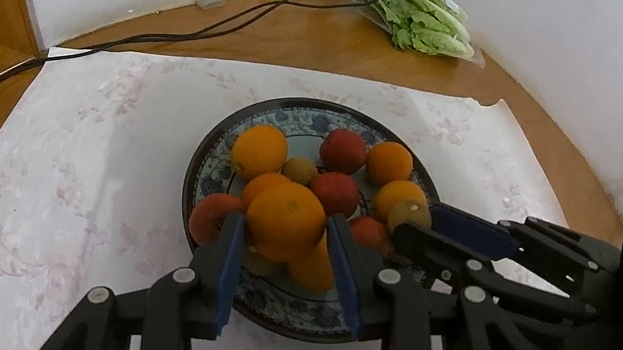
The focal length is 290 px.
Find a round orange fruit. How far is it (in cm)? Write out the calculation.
Location: (284, 216)
Endpoints: (277, 185), (294, 259)
Span in the image = √((294 - 277)² + (259 - 185)²) = 76 px
Real span ≈ 3.2 cm
Depth = focal length × real span / span in the image = 290 × 3.2 / 76 = 12.2 cm
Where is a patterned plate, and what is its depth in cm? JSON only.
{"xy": [273, 302], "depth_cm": 13.8}
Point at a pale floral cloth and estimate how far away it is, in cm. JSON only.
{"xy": [74, 204], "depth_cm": 15.1}
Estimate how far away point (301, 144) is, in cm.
21.8
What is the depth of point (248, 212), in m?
0.12
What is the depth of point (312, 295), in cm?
14.8
